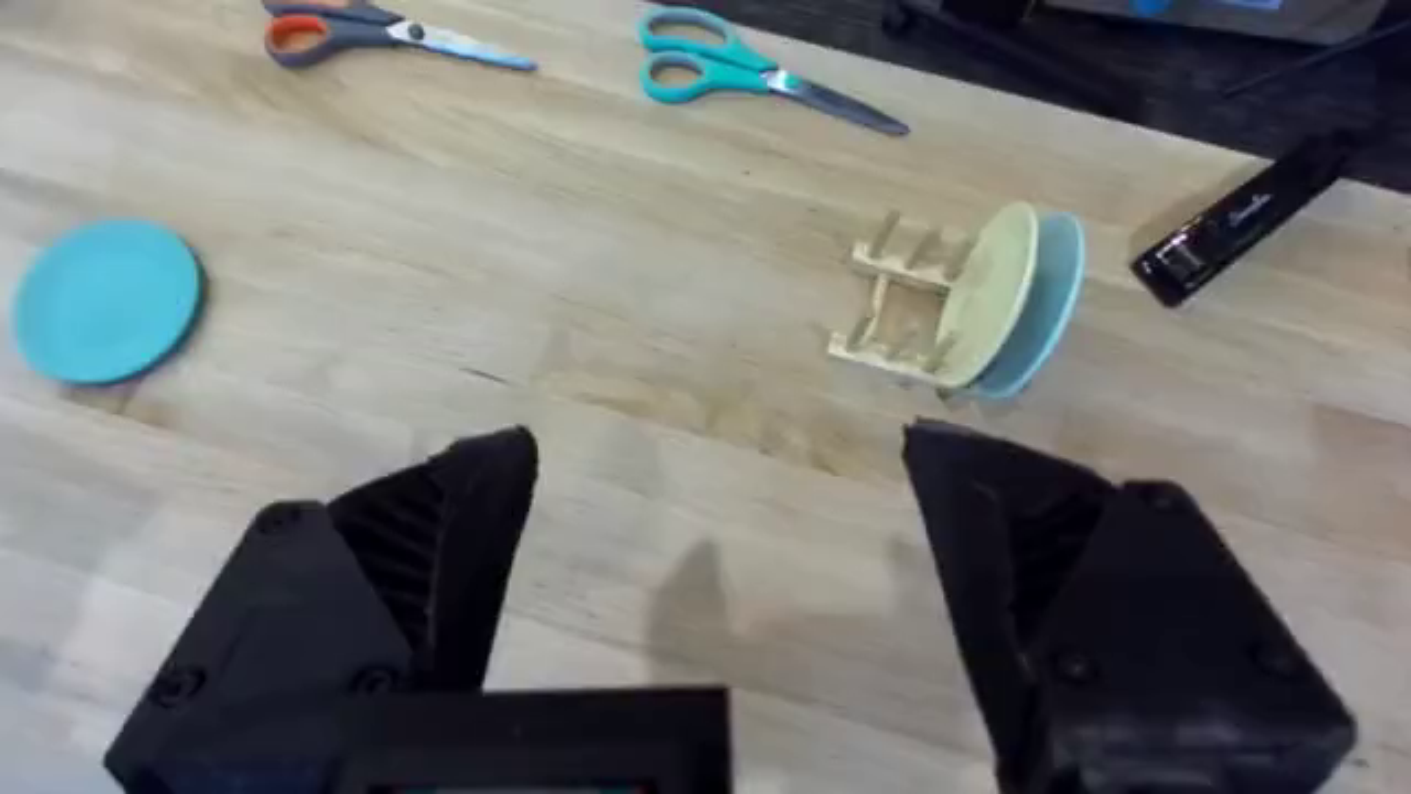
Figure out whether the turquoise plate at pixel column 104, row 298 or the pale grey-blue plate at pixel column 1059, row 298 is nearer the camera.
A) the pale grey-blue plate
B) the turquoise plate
A

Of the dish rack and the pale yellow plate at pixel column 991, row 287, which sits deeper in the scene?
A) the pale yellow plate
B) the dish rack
B

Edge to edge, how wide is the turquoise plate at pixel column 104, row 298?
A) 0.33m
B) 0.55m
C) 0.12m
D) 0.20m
C

